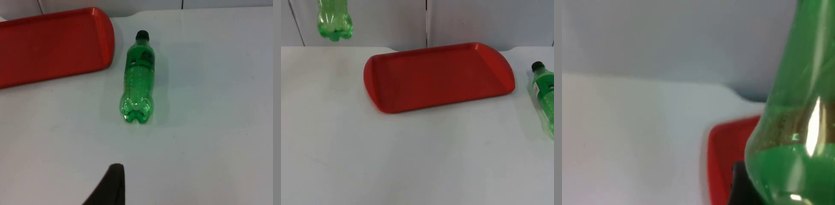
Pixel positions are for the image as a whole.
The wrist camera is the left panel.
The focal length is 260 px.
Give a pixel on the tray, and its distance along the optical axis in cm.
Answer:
(51, 42), 65.8 cm

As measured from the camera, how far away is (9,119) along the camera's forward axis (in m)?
0.509

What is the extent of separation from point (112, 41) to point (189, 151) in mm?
323

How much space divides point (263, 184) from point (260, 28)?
0.421 metres

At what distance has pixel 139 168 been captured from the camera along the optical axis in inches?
16.78

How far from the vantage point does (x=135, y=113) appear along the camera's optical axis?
1.507 ft

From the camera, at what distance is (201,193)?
395 mm

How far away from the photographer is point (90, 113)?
50.7 cm

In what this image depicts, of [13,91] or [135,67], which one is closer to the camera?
[135,67]

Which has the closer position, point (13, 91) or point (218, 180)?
point (218, 180)

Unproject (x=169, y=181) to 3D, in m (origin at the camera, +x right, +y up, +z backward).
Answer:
(0.053, -0.112, -0.410)

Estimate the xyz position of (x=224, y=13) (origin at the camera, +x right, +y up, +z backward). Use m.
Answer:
(0.237, 0.261, -0.707)

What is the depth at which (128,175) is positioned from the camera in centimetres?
42.0

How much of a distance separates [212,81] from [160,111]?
136 millimetres

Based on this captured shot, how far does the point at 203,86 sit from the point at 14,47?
0.467 meters

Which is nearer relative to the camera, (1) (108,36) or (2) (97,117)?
(2) (97,117)

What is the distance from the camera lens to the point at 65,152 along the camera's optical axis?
454 millimetres

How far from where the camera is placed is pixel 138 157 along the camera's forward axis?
0.439 m
